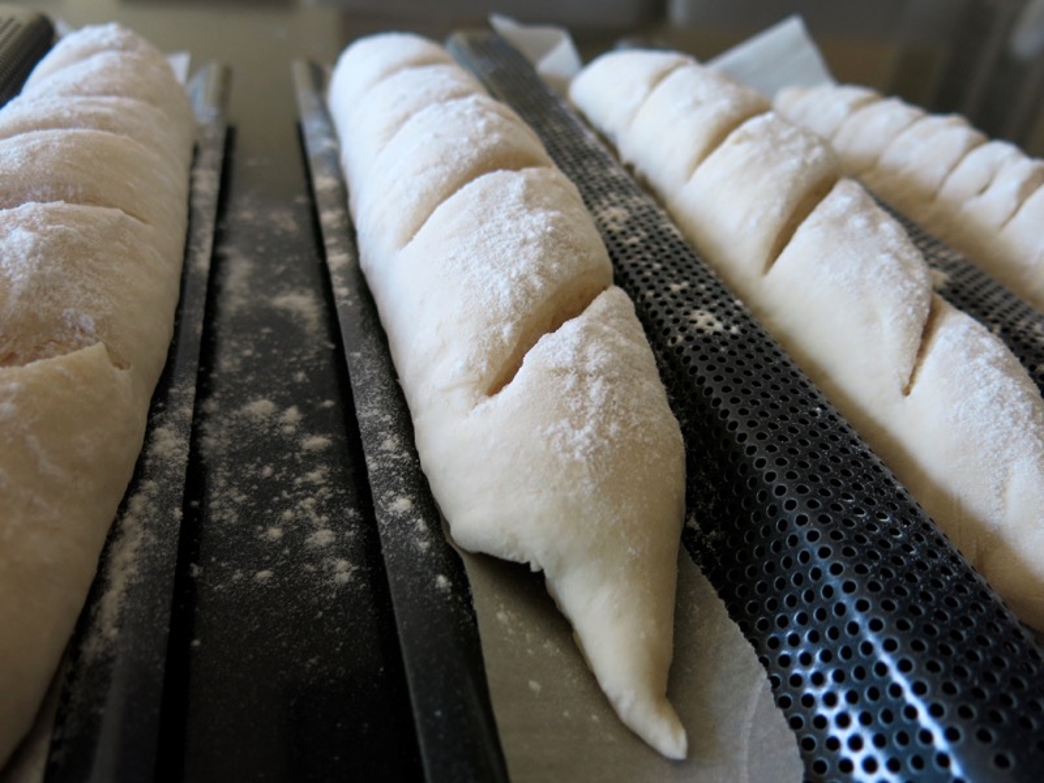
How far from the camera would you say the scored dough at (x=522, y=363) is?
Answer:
256 millimeters
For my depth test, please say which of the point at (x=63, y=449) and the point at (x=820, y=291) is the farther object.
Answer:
the point at (x=820, y=291)
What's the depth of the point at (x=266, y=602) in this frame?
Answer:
236 millimeters
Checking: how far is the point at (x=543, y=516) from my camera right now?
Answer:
227 millimeters
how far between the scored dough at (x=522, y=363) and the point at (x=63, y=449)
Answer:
111 millimeters
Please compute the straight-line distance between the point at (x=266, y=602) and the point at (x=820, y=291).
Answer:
185 millimeters
